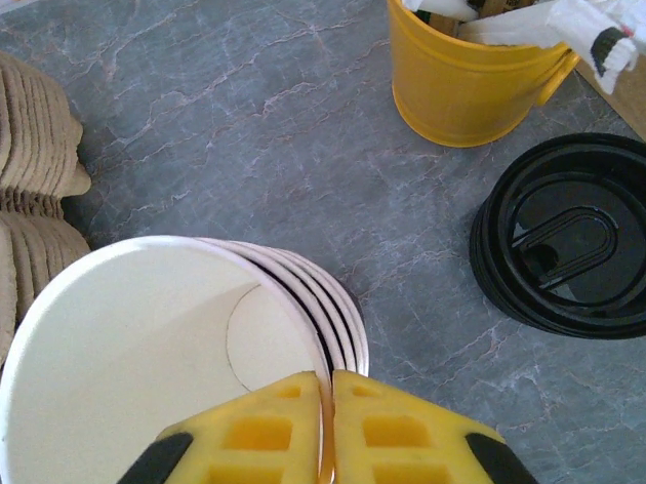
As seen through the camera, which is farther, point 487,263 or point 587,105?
point 587,105

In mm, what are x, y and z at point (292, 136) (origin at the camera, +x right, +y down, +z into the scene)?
(-21, -74, 283)

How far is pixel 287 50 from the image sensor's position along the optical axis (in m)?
0.29

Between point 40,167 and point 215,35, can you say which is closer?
point 40,167

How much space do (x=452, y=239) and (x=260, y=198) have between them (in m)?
0.13

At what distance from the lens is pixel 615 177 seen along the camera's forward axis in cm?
18.5

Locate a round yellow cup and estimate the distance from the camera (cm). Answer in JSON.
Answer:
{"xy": [468, 83], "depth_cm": 17.8}

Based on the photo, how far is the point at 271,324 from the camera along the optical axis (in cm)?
17.4

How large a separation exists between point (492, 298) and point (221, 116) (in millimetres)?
222

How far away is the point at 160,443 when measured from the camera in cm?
6.2

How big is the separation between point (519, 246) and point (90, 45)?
13.94 inches

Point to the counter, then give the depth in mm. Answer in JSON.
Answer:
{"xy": [252, 121], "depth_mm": 290}

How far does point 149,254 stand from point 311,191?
17.9 cm

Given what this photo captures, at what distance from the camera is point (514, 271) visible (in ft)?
0.56

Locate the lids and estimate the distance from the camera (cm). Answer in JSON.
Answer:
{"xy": [565, 248], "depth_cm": 18.2}

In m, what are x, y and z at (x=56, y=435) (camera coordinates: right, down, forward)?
(-0.073, 0.053, 0.110)

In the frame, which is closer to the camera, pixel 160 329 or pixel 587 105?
pixel 160 329

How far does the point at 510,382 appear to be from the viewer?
24.1 cm

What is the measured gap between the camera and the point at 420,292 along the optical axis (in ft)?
0.84

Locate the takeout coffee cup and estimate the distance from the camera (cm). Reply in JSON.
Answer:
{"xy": [139, 346], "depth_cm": 13.5}

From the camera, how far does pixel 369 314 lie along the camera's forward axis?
261mm
